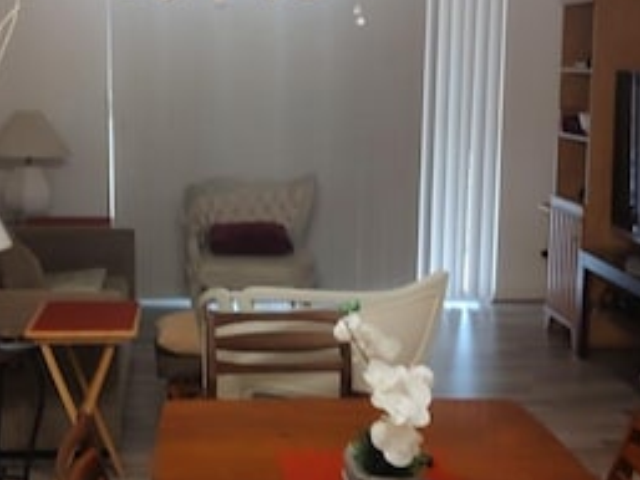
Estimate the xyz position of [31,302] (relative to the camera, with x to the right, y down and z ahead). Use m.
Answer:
(-1.11, 0.24, 4.48)

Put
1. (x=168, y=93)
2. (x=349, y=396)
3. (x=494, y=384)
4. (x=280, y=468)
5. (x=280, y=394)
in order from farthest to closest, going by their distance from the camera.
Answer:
(x=168, y=93)
(x=494, y=384)
(x=280, y=394)
(x=349, y=396)
(x=280, y=468)

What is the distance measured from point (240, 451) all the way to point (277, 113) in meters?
4.85

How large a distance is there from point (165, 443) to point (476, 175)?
199 inches

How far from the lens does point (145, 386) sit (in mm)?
5412

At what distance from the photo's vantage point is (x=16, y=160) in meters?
6.76

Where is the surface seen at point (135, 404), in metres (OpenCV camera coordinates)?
(-0.81, 0.72, 5.13)

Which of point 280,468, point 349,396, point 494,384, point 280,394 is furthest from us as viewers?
point 494,384

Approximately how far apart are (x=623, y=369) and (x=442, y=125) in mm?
2111

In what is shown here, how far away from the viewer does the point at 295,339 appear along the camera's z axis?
10.6 feet

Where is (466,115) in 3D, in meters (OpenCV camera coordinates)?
(0.89, -0.76, 7.28)

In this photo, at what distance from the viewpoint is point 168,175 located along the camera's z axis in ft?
23.5

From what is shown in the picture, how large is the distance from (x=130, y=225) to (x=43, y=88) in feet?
3.20

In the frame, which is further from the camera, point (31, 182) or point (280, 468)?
point (31, 182)

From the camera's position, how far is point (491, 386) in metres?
5.65

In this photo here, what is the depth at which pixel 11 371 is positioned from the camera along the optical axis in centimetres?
413

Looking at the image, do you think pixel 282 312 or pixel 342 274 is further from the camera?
pixel 342 274

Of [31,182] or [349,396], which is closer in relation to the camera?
[349,396]

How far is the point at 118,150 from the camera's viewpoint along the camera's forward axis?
7125 millimetres

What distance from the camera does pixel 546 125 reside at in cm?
727

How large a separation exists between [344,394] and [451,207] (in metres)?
4.24

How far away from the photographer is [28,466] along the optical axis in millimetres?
4064

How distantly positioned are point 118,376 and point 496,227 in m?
3.63
